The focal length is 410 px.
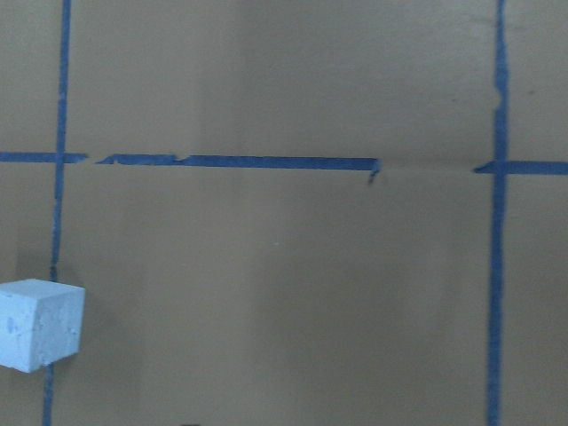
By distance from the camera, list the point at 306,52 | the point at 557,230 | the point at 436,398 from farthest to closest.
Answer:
the point at 306,52, the point at 436,398, the point at 557,230

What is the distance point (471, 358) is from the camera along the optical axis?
1.070 ft

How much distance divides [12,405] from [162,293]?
0.716ft

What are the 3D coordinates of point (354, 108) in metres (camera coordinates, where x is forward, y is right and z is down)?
(0.350, 0.060, -0.088)

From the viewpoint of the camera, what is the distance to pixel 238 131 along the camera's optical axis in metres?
0.373

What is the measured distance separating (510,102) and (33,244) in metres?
0.470

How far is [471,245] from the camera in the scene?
0.327 metres

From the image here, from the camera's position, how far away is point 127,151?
1.317ft

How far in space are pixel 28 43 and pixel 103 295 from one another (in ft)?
0.914

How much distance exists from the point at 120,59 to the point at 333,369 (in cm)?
35.6

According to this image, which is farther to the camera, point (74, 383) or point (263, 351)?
point (74, 383)

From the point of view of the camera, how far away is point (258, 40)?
369 mm

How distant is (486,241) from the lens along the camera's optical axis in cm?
32.4

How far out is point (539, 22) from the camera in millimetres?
316

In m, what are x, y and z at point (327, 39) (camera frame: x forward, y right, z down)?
(0.356, 0.037, -0.150)

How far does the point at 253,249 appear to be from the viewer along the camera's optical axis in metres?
0.370

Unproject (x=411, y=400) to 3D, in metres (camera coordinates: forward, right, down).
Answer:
(0.337, 0.105, 0.156)

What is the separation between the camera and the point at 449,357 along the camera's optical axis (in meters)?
0.330

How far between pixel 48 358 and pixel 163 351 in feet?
0.323

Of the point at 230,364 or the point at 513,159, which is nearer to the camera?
the point at 513,159

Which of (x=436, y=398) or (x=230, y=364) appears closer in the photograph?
(x=436, y=398)

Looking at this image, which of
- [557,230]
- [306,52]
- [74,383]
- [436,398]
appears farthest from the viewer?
[74,383]

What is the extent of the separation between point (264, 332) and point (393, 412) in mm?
126
